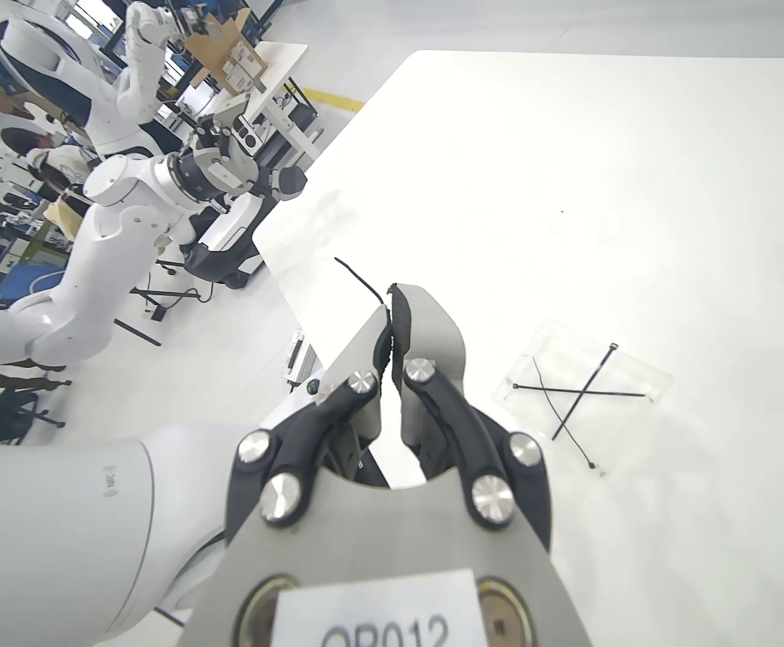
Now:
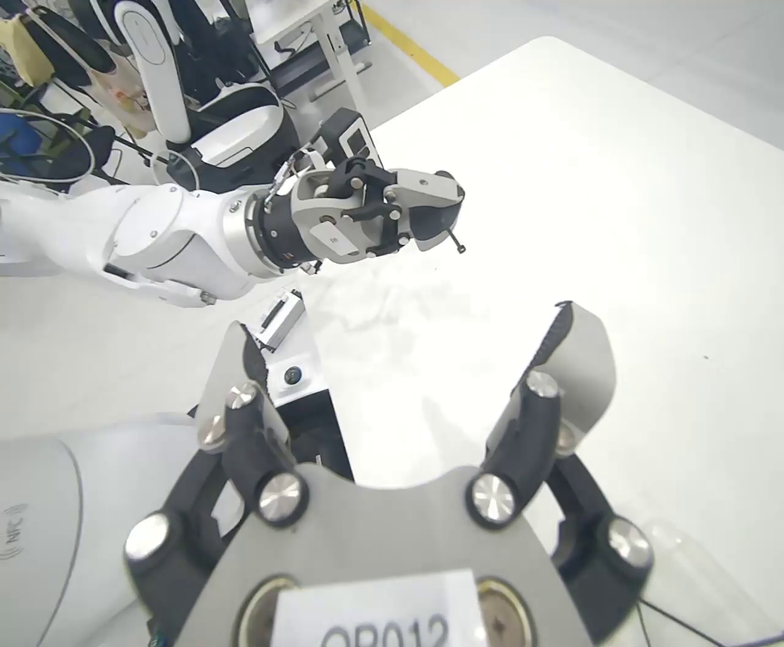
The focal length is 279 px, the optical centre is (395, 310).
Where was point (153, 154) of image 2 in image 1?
[174, 263]
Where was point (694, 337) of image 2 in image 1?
[555, 202]
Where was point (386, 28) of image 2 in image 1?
[328, 99]
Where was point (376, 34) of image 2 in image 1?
[321, 106]
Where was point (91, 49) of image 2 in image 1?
hidden
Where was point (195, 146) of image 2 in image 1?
[201, 241]
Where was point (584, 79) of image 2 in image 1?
[447, 68]
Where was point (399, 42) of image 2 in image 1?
[340, 105]
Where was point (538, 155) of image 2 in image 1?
[426, 131]
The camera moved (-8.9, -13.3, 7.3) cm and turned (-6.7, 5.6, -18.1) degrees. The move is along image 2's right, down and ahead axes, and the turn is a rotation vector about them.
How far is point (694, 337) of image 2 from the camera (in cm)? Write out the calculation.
Same point in image 1: (555, 202)
Lens distortion: small
Corrected for the turn = (555, 202) rotated by (6.7, -5.6, 18.1) degrees = (556, 222)
Disparity in x = 556 - 694 = -138 px
Pixels from centre = 556 - 395 = 161 px
Depth = (focal length * move right - pixels from centre * move ahead) / disparity = (279 * (-8.9) - 161 * 7.3) / (-138) = (-2483.1 - 1175.3) / (-138) = -3658.4 / (-138) = 26.5 cm
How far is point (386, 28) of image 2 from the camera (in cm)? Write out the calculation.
Same point in image 1: (328, 99)
Lens distortion: small
Corrected for the turn = (328, 99) rotated by (6.7, -5.6, 18.1) degrees = (374, 21)
Disparity in x = 374 - 386 = -12 px
Pixels from centre = 374 - 395 = -21 px
Depth = (focal length * move right - pixels from centre * move ahead) / disparity = (279 * (-8.9) - (-21) * 7.3) / (-12) = (-2483.1 - (-153.3)) / (-12) = -2329.8 / (-12) = 194.2 cm
